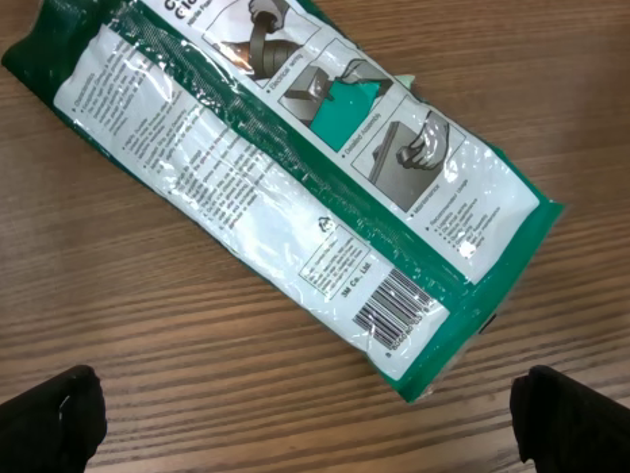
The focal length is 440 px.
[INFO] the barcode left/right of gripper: Right
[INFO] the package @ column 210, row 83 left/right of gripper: Left
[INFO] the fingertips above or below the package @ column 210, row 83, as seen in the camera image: Below
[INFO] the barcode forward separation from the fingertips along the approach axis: 12.1 centimeters
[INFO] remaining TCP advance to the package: 15.3 centimeters
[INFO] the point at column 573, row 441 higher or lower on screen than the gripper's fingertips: Lower
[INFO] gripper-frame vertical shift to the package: 4.4 centimeters up
